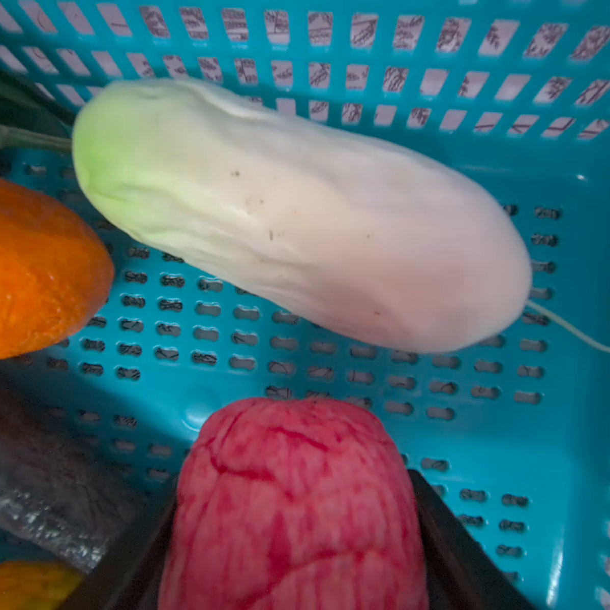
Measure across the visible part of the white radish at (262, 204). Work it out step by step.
Actual size: about 12.6 cm
Opposite edges: (72, 141), (529, 293)
Apparent size = sqrt((529 - 72)^2 + (293 - 141)^2) = 482 px
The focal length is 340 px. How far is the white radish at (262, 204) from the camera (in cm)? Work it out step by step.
Depth = focal length * actual size / apparent size = 340 * 12.6 / 482 = 8.9 cm
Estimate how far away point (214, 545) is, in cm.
6.5
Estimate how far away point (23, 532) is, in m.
0.111
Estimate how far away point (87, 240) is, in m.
0.109
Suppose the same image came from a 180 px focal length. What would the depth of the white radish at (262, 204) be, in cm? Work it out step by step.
Depth = focal length * actual size / apparent size = 180 * 12.6 / 482 = 4.7 cm
